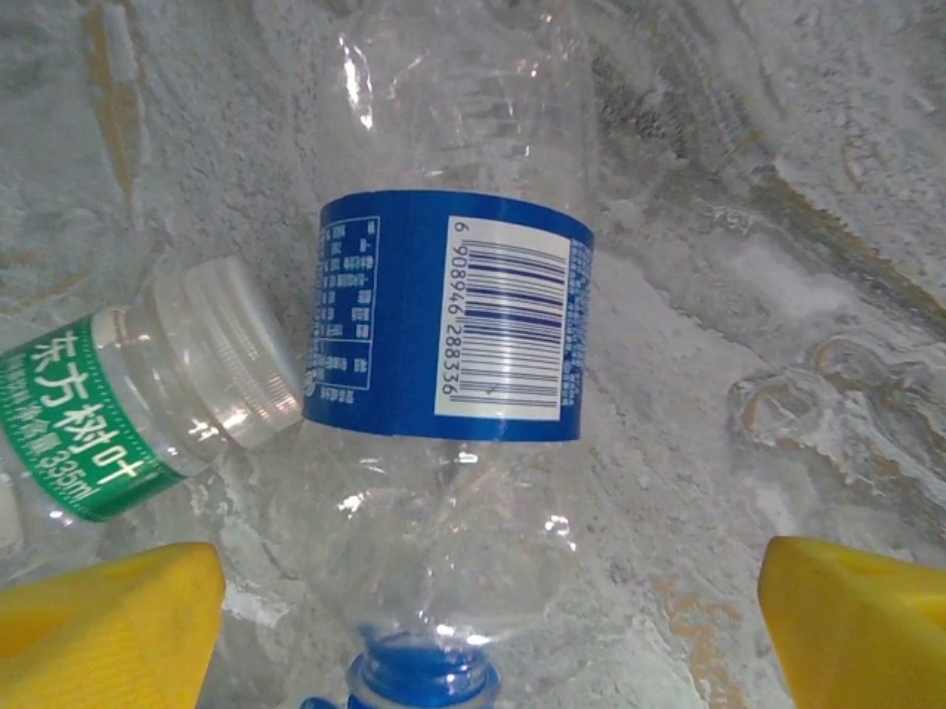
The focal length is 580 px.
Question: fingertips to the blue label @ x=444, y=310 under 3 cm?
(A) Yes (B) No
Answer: B

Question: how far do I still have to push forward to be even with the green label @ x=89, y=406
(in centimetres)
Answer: 2.1 cm.

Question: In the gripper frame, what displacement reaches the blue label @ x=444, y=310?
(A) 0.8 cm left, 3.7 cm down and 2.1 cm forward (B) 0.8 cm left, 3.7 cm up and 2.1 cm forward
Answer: B

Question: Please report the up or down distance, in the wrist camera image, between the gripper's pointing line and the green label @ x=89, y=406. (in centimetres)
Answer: 1.8 cm up.

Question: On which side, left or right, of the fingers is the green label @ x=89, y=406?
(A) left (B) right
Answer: A

